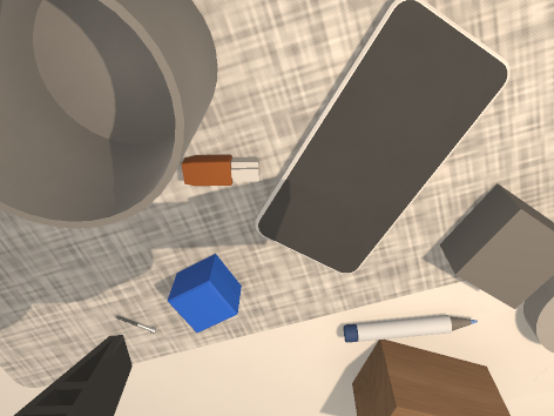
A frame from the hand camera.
Operator: Does the marker at (404, 328) appear deeper in the image than pixel (291, 212)?
Robot: Yes.
Operator: The plug at (220, 169) to the marker at (404, 328), how far?
Robot: 16.6 centimetres.
Operator: I'd like the distance from the camera to the phone at (382, 135).
Robot: 24.0 centimetres.
Operator: What's the straight distance from the mug at (69, 80) over to pixel (186, 228)?
Robot: 10.1 centimetres.
